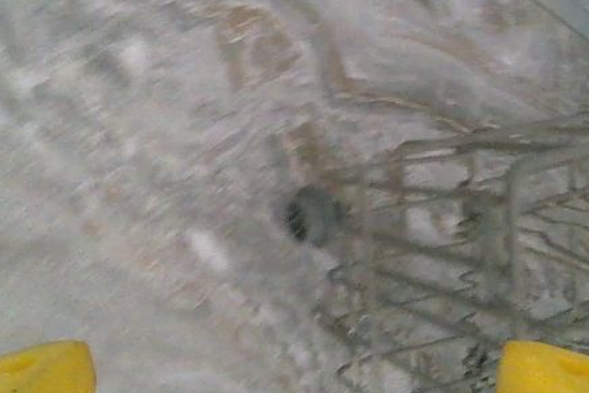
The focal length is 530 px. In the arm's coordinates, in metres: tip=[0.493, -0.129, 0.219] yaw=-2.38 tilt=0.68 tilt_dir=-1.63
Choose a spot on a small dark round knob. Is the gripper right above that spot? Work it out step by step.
Small dark round knob: at (315, 217)
Going straight down, the gripper lands at: (94, 243)
Offset right in the image ≈ 0.109 m
Offset up in the image ≈ 0.010 m
Image right, in the arm's axes = (cos(yaw), sin(yaw)) = (cos(-2.38), sin(-2.38)) = (-0.724, -0.690)
Image up, in the arm's axes = (-sin(yaw), cos(yaw)) = (0.690, -0.724)
Move = offset right × image right + offset up × image up = 0.109 × (-0.724, -0.690) + 0.010 × (0.690, -0.724) = (-0.072, -0.082) m
Target = tip + move = (0.493, -0.129) + (-0.072, -0.082) = (0.421, -0.211) m
Distance to move = √((-0.072)² + (-0.082)²) = 0.109 m
Lined up (within 0.02 m)? 0.109 ≥ 0.02, so no
